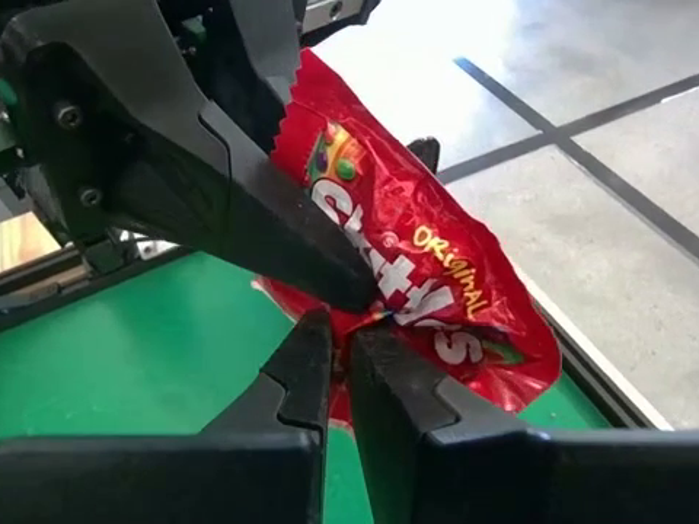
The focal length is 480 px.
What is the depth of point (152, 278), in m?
0.558
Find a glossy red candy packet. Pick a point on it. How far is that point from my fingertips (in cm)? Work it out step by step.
Where the fingertips would meet: pixel (350, 341), depth ≈ 10.9 cm
Glossy red candy packet: pixel (456, 300), depth ≈ 9.1 cm
Forward = object depth - fingertip depth = 9.1 - 10.9 = -1.8 cm
Right of the fingertips ≈ 1.9 cm
Down from the fingertips ≈ -1.1 cm
Distance = √(forward² + right² + down²) = √((-1.8)² + 1.9² + (-1.1)²) = 2.8 cm
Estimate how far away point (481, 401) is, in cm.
6.6
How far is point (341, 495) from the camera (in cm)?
39.4
